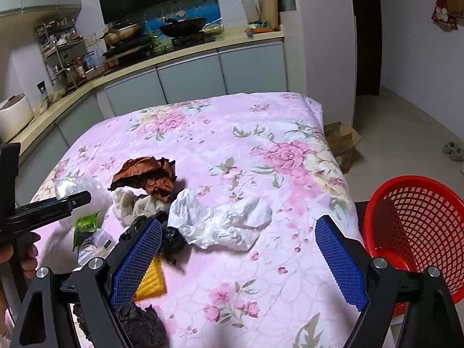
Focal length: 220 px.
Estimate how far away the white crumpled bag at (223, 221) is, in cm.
23.3
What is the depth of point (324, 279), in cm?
16.2
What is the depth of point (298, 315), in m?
0.14
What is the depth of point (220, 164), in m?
0.33
